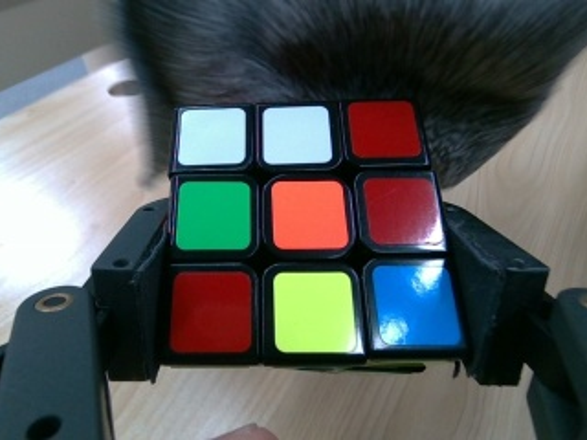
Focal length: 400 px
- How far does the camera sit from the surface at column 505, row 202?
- 25.5 cm from the camera.
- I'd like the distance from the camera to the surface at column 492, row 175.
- It's 27.6 cm away.
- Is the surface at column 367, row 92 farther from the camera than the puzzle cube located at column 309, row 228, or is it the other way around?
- The surface at column 367, row 92 is the more distant one.
